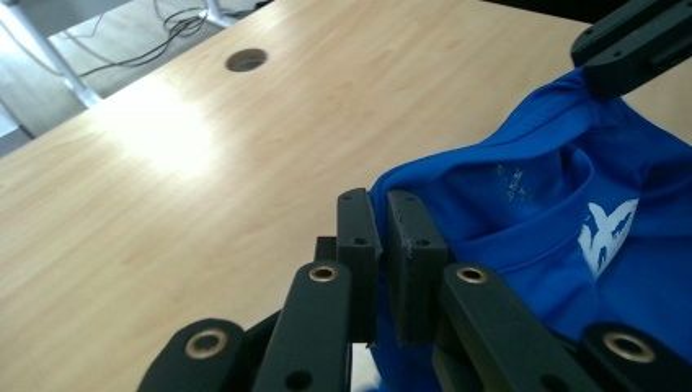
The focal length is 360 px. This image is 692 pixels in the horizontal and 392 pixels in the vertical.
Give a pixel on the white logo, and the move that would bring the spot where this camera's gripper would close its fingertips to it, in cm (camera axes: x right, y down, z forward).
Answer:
[609,234], offset (12.7, 1.2, 6.8)

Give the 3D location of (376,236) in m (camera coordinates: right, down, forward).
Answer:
(0.007, 0.010, 0.086)

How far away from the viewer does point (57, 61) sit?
55.61 inches

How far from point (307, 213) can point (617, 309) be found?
19.8 centimetres

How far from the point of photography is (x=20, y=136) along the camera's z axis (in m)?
1.358

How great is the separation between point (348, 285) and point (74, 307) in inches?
9.98

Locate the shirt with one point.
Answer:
(523, 213)

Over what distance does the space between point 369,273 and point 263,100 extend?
0.311 m

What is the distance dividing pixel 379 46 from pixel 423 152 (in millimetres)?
171

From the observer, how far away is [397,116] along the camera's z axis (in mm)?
320

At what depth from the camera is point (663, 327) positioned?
18.4cm

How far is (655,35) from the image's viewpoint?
139mm

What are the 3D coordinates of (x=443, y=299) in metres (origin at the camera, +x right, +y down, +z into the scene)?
(0.019, 0.021, 0.070)

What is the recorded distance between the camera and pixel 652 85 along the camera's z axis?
314 millimetres

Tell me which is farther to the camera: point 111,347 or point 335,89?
point 335,89

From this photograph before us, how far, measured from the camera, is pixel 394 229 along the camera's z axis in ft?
0.302

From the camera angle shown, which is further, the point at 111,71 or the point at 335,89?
the point at 111,71

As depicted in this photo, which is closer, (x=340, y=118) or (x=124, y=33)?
(x=340, y=118)

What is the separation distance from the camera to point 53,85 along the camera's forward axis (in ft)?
5.276
